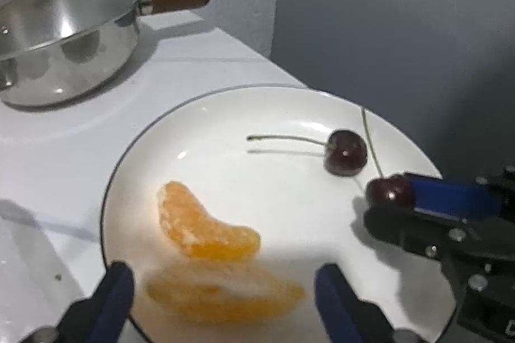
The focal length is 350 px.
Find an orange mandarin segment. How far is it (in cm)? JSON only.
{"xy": [215, 292], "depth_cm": 13.0}
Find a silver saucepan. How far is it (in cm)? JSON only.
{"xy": [41, 49], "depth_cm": 20.2}
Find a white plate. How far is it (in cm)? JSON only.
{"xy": [272, 186], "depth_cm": 19.8}
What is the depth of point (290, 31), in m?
0.47
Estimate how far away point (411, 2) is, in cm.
29.4
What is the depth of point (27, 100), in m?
0.24
